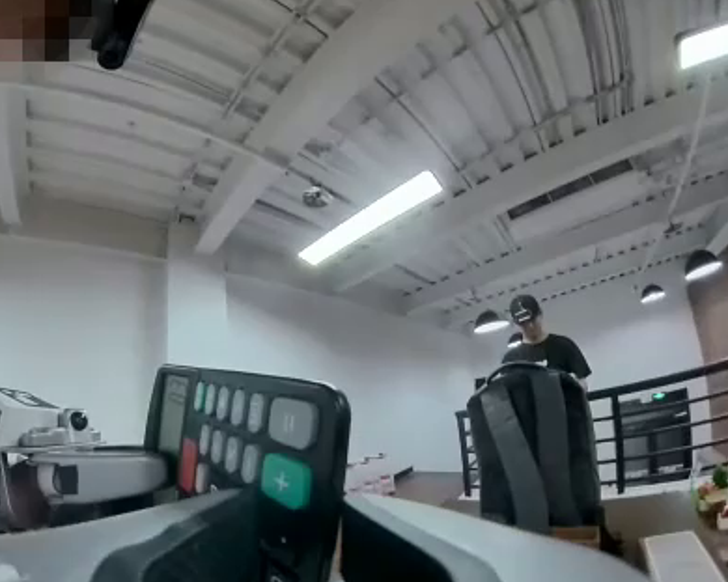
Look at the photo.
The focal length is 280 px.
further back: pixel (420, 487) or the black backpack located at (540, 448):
pixel (420, 487)
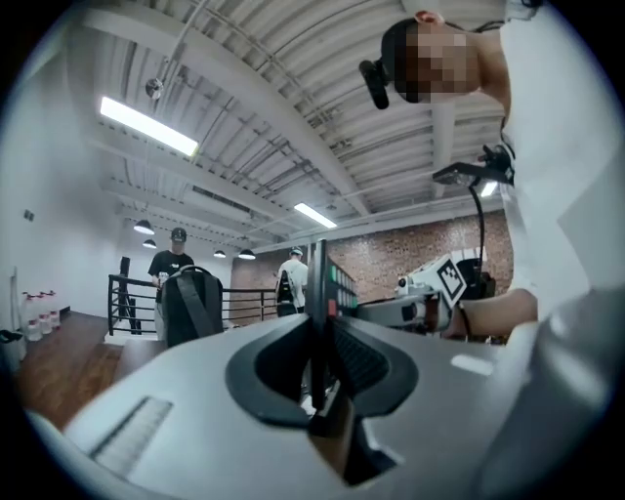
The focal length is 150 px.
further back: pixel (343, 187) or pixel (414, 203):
pixel (414, 203)
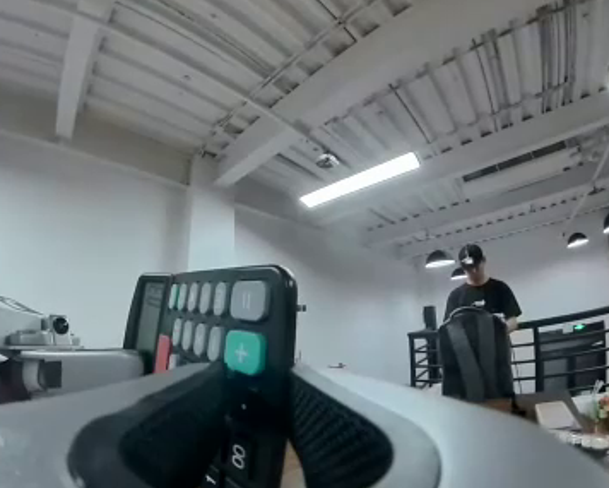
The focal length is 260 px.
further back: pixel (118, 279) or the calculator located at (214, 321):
pixel (118, 279)
